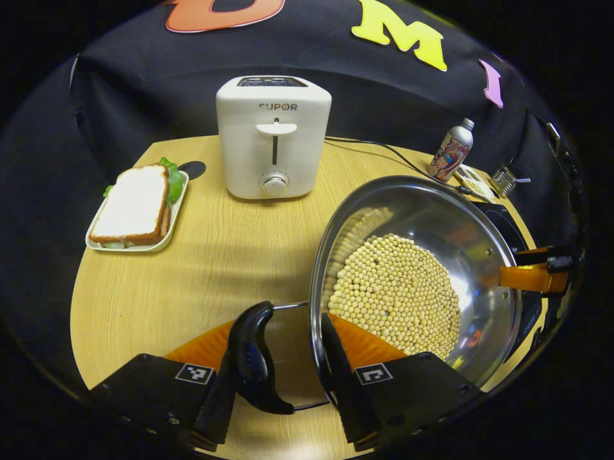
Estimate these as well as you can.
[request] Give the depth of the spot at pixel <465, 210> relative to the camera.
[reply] 19.5 centimetres
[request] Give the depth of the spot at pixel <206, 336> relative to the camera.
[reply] 9.6 centimetres
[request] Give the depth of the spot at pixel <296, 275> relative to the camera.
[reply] 20.2 centimetres
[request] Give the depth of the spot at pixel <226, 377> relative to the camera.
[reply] 6.2 centimetres
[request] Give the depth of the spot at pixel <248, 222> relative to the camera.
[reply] 23.1 centimetres
